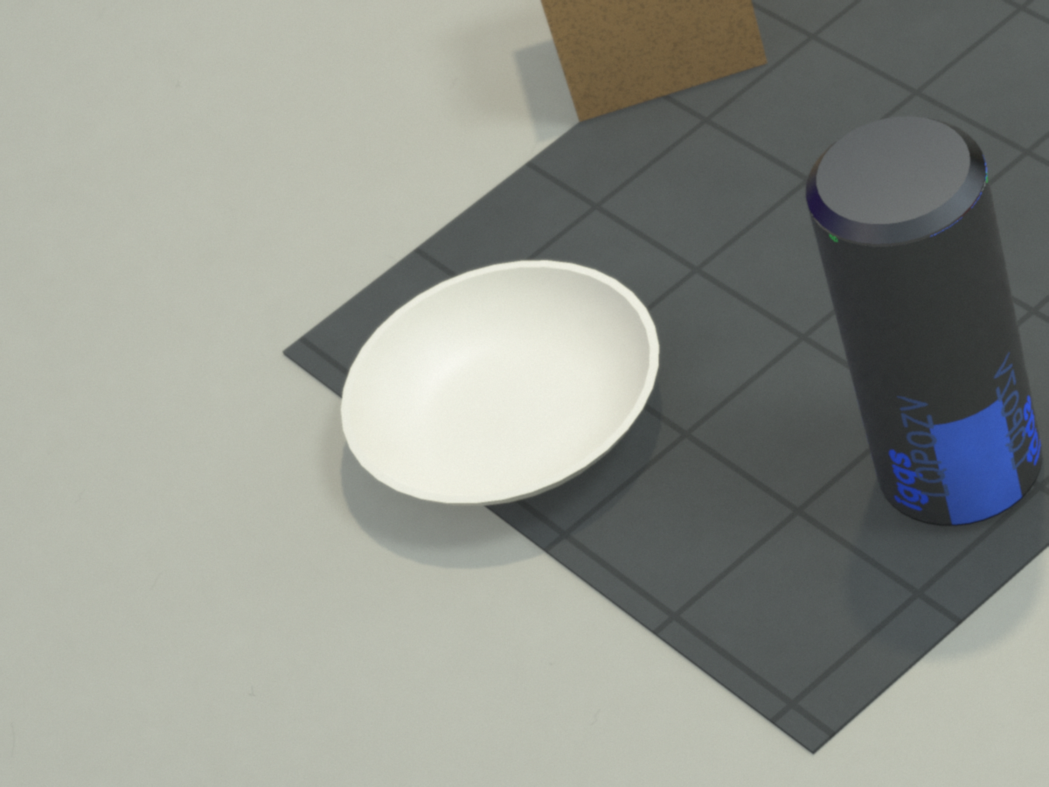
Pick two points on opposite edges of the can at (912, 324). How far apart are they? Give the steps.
Real span ≈ 5.2 cm
Endpoints: (843, 342), (1013, 300)
Span in pixels = sqrt((1013 - 843)^2 + (342 - 300)^2) = 175 px
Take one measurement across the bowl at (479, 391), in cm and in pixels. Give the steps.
Real span ≈ 11.0 cm
Endpoints: (348, 444), (652, 323)
Span in pixels = sqrt((652 - 348)^2 + (444 - 323)^2) = 327 px
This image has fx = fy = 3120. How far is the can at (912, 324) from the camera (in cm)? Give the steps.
Depth = focal length * real span / span in pixels = 3120 * 5.2 / 175 = 92.7 cm
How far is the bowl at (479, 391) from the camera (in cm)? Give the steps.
Depth = focal length * real span / span in pixels = 3120 * 11.0 / 327 = 105.0 cm
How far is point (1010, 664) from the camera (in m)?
0.946
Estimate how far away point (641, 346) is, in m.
1.051
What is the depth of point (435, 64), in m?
1.211
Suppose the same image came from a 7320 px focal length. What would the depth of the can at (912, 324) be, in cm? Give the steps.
Depth = focal length * real span / span in pixels = 7320 * 5.2 / 175 = 217.5 cm
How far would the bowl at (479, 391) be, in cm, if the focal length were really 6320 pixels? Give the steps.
Depth = focal length * real span / span in pixels = 6320 * 11.0 / 327 = 212.6 cm
